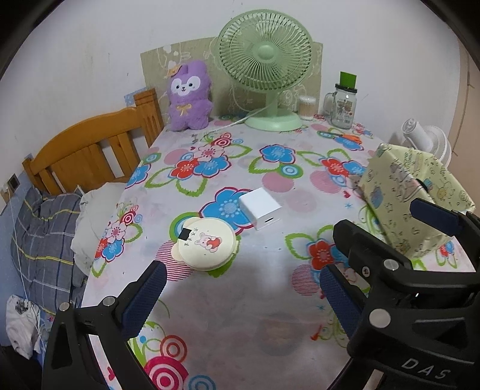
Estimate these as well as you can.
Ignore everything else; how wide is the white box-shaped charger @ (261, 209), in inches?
Around 1.7 in, I'd say.
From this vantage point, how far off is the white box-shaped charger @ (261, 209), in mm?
228 mm from the camera.
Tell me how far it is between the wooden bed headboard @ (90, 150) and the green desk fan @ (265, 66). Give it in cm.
The distance is about 70.7 cm.
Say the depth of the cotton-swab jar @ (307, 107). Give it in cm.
48.9 cm, roughly.
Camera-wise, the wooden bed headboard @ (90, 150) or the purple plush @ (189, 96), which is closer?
Closer: the purple plush
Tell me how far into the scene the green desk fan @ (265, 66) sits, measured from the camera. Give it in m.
The depth is 0.298 m.
